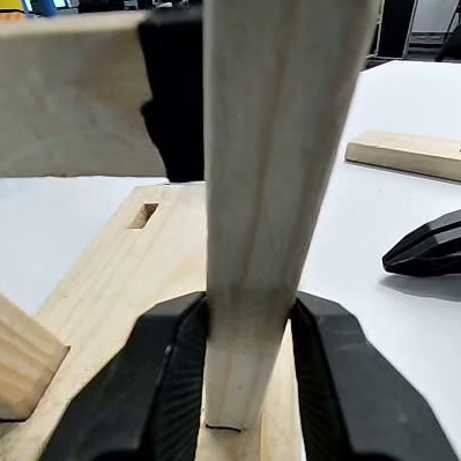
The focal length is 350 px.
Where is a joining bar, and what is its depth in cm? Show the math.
Location: (5, 97)
Edge pixels: (11, 24), (15, 176)
Size in pixels = sqrt((15 - 11)^2 + (176 - 24)^2) = 152 px
Physical size ≈ 2.8 cm
Distance from the camera = focal length * physical size / size in pixels = 350 * 2.8 / 152 = 6.4 cm
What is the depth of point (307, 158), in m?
0.058
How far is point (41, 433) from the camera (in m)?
0.120
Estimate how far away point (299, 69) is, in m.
0.049
